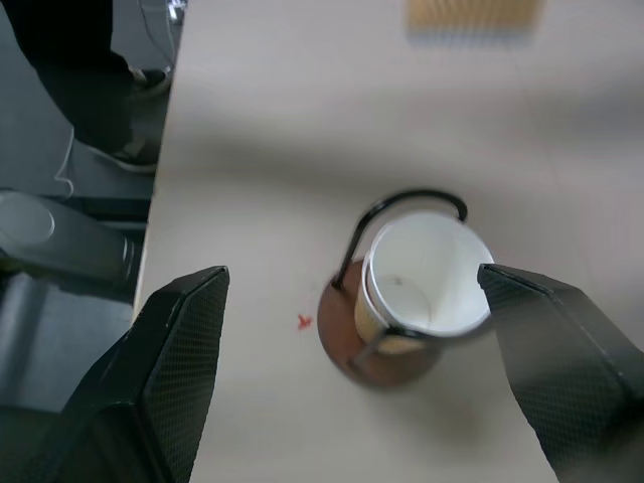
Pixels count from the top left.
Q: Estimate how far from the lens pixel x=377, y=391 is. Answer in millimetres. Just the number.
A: 289
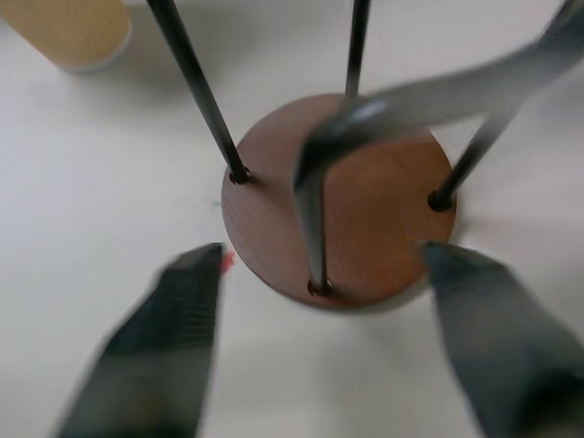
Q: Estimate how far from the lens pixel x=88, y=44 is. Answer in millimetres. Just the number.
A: 197
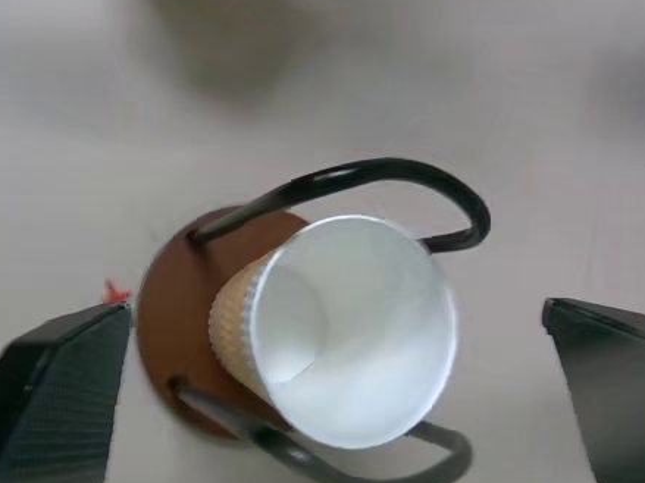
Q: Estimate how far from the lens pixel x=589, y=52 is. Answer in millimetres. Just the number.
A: 395
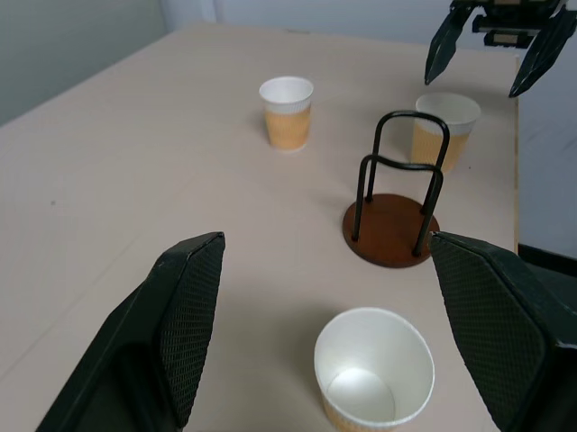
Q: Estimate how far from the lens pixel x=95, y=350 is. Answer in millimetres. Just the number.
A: 59
